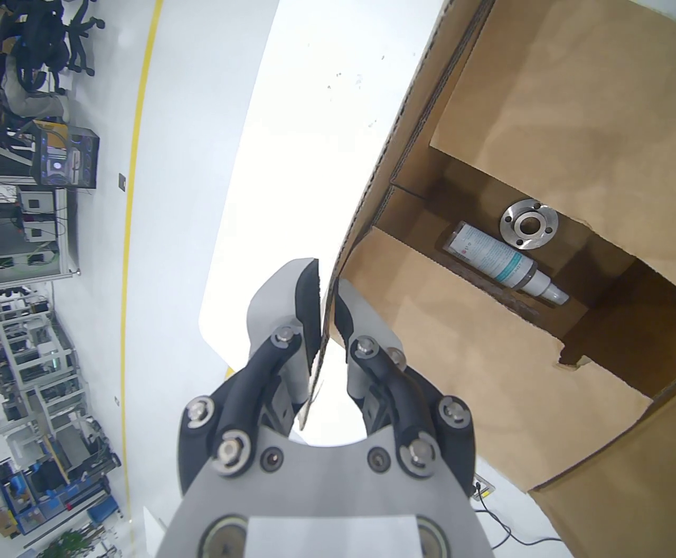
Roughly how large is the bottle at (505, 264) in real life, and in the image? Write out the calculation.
Actual size ≈ 14.7 cm
Opposite edges: (453, 234), (566, 301)
Size in the image = sqrt((566 - 453)^2 + (301 - 234)^2) = 131 px
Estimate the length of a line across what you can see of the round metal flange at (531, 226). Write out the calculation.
Actual size ≈ 5.7 cm
Opposite edges: (504, 213), (552, 237)
Size in the image = sqrt((552 - 504)^2 + (237 - 213)^2) = 54 px
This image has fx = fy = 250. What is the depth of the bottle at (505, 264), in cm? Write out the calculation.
Distance = focal length * actual size / size in the image = 250 * 14.7 / 131 = 28.1 cm
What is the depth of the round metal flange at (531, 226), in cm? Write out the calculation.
Distance = focal length * actual size / size in the image = 250 * 5.7 / 54 = 26.4 cm
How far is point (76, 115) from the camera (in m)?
2.146
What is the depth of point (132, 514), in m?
3.709
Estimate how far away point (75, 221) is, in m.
2.519
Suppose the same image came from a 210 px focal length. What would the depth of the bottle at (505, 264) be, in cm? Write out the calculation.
Distance = focal length * actual size / size in the image = 210 * 14.7 / 131 = 23.6 cm
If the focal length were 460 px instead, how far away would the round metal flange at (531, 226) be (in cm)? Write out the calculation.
Distance = focal length * actual size / size in the image = 460 * 5.7 / 54 = 48.6 cm
